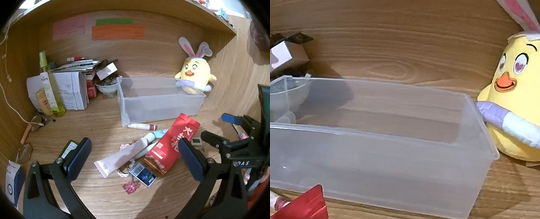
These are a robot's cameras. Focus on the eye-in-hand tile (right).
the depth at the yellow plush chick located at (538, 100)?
11.0 in.

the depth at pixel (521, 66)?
11.8 in.

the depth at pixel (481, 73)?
16.9 in.

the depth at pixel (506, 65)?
12.9 in.

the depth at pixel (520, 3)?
13.3 in.

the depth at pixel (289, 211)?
6.1 in.

